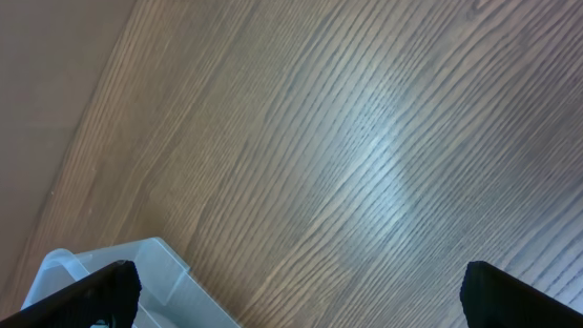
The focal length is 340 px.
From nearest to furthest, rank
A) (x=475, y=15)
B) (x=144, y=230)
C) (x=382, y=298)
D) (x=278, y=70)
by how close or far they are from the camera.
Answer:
(x=475, y=15), (x=382, y=298), (x=278, y=70), (x=144, y=230)

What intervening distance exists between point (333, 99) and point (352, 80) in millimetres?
28

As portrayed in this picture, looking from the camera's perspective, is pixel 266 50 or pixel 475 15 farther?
pixel 266 50

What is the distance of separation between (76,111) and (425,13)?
0.495 meters

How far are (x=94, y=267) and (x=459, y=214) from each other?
1.229 feet

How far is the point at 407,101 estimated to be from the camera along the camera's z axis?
0.335 m

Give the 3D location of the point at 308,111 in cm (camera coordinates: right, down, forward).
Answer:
(1.9, -5.7, 37.6)

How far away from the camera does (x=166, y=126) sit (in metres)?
0.455

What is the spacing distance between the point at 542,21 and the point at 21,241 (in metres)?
0.796

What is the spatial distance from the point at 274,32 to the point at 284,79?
0.055 metres

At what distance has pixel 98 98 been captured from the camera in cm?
50.2

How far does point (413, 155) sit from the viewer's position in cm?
33.6

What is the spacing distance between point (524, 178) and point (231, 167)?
30.7 centimetres

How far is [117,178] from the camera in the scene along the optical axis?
19.64 inches

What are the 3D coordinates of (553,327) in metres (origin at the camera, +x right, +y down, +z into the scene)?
(0.048, 0.030, 0.062)

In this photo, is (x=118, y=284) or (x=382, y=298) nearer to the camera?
(x=118, y=284)

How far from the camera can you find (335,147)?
0.367 metres

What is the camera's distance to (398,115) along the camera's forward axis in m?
0.339

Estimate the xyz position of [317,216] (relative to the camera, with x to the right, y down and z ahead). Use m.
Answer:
(0.029, 0.058, 0.381)

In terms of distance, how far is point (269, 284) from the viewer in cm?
41.2

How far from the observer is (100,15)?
44.4 centimetres

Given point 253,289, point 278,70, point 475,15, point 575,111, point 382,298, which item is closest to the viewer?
point 575,111
